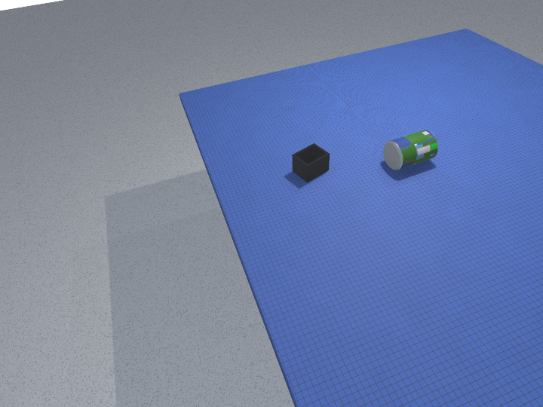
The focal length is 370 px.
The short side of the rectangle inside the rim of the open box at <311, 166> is 2 inches.
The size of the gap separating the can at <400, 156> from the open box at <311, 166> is 6 inches.
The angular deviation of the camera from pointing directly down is 45 deg.
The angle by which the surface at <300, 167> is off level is 90 deg.
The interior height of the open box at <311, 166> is 2 inches.
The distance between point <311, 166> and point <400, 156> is 8 inches.
